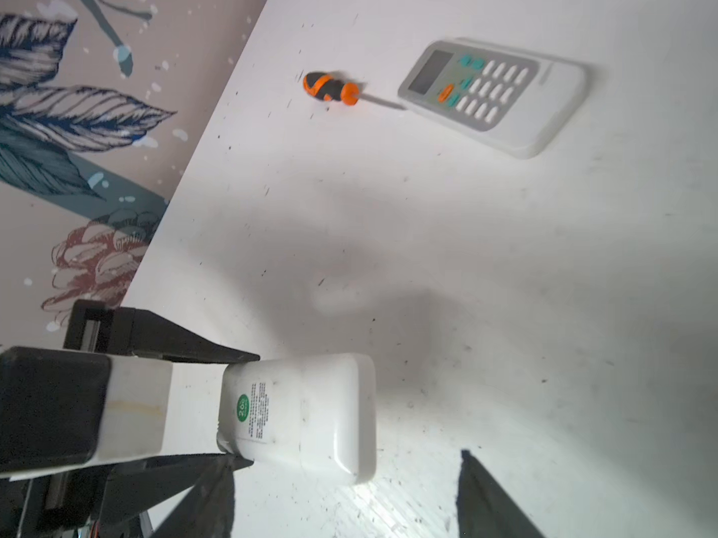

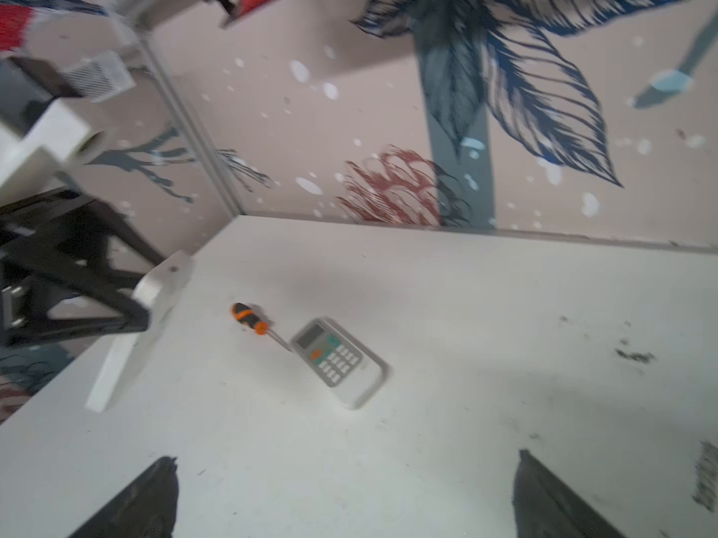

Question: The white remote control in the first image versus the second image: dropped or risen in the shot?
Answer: Risen

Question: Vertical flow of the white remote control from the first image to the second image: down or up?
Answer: Down

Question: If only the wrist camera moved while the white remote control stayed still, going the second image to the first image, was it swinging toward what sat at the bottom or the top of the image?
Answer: The bottom

